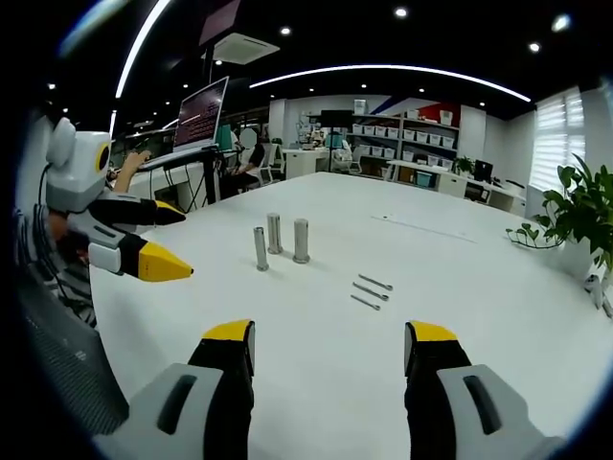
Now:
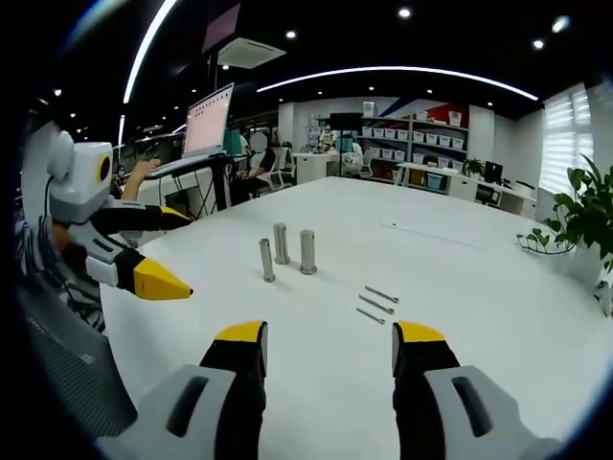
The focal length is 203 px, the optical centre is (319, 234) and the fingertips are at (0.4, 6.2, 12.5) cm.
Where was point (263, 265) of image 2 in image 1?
[257, 254]
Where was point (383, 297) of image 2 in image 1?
[377, 285]
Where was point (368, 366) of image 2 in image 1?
[364, 352]
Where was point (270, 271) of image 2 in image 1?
[264, 260]
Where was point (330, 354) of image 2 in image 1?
[326, 340]
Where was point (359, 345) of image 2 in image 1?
[355, 331]
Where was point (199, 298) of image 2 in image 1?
[193, 288]
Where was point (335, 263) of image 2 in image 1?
[328, 253]
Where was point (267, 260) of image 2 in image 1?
[261, 248]
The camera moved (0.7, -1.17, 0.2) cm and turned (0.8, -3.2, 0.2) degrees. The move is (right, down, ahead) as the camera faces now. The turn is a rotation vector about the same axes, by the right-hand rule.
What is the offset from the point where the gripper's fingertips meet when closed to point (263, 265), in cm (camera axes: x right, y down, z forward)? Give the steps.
In image 1: (257, 254)
Lens distortion: small
With the camera's turn undone = (257, 254) rotated by (-0.8, 3.2, -0.2) degrees = (269, 257)
Parallax in y = 257 - 265 = -8 px, too small to triangulate
Depth by eye: about 27.9 cm
Right of the camera: about -7.9 cm
Down from the camera: about 4.4 cm
From the fingertips = (right, down, depth) - fingertips = (-7.9, 4.4, 27.9) - (0.4, 6.2, 12.5) = (-8.3, -1.8, 15.4) cm
Between the fingers? no
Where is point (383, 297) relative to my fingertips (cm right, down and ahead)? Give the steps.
In image 1: (377, 285)
Lens distortion: small
With the camera's turn undone = (377, 285) rotated by (-0.8, 3.2, -0.2) degrees = (390, 289)
Parallax in y = 289 - 297 = -8 px, too small to triangulate
Depth by eye: about 25.4 cm
Right of the camera: about 8.6 cm
Down from the camera: about 8.5 cm
From the fingertips = (right, down, depth) - fingertips = (8.6, 8.5, 25.4) - (0.4, 6.2, 12.5) = (8.2, 2.3, 12.9) cm
Between the fingers? no
